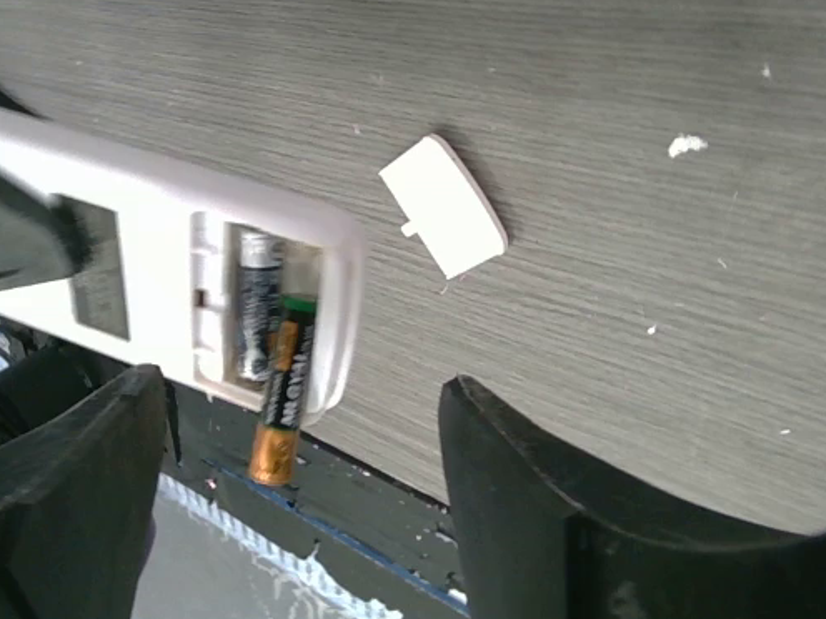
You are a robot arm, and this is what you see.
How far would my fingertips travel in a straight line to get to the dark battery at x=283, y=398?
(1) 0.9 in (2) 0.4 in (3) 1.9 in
(2)

